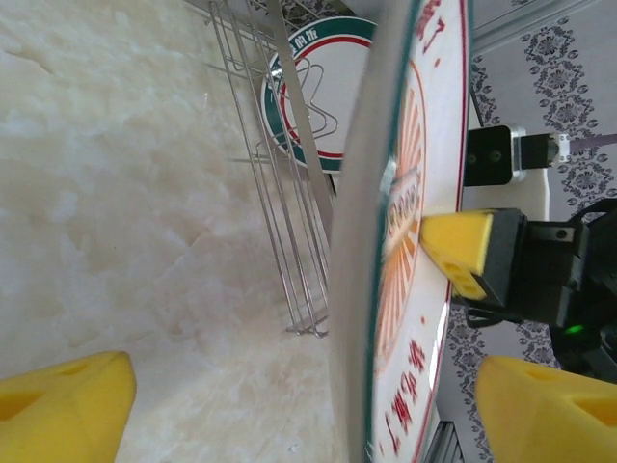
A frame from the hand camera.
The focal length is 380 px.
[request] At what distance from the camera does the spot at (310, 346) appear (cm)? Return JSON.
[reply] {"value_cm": 44.8}
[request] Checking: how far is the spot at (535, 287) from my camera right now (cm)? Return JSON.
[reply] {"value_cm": 22.1}
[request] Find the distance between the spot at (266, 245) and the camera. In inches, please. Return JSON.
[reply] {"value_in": 16.7}
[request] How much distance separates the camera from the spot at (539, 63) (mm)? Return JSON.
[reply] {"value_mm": 649}
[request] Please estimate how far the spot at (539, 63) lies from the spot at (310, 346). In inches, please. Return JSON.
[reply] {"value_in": 24.4}
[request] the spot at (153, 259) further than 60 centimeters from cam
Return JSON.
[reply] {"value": false}
